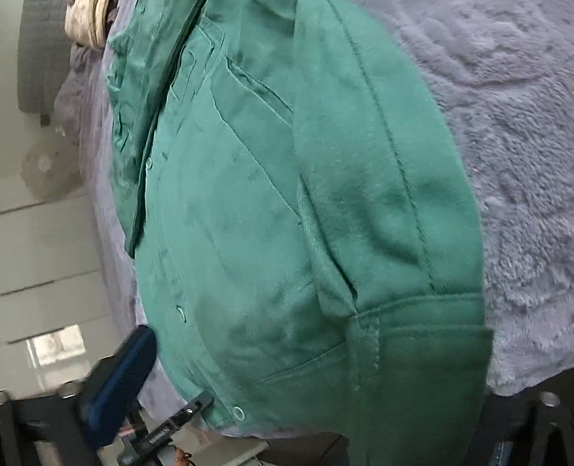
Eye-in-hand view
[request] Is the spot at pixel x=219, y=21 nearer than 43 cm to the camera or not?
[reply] Yes
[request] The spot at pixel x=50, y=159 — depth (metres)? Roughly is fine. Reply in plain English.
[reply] The spot at pixel x=50, y=159 has a depth from the camera of 1.68 m.
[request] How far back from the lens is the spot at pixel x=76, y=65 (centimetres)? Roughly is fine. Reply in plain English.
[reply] The camera is separated from the spot at pixel x=76, y=65 by 96 cm.
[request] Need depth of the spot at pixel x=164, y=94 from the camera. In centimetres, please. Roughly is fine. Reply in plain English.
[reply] The depth of the spot at pixel x=164, y=94 is 27 cm.
